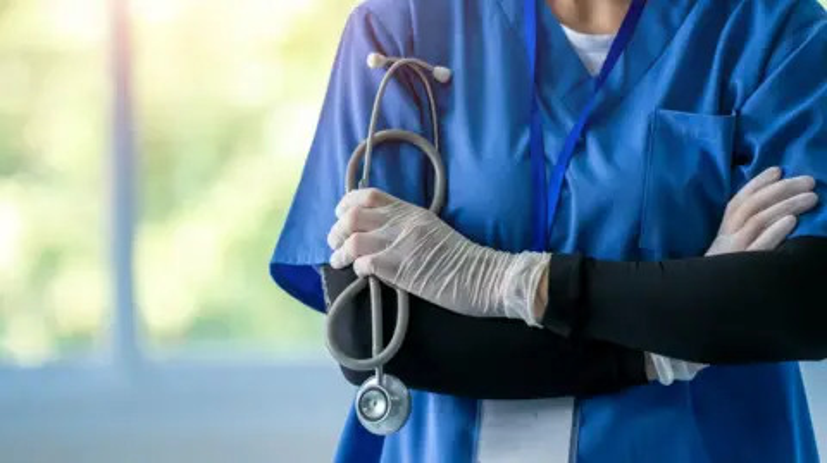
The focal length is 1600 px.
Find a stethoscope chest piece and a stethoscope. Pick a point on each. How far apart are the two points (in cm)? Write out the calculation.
Stethoscope chest piece: pixel (383, 405), depth ≈ 125.1 cm
Stethoscope: pixel (386, 388), depth ≈ 125.3 cm
Offset in the image plane ≈ 1.4 cm
Depth offset = 125.3 − 125.1 = 0.2 cm
Straight-line distance = √(offset in the image plane² + depth offset²) = √(1.4² + 0.2²) = 1.4 cm
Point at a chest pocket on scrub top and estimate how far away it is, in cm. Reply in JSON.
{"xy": [684, 183], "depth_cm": 127.9}
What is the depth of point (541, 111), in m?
1.325
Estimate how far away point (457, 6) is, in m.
1.361
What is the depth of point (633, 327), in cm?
122.4
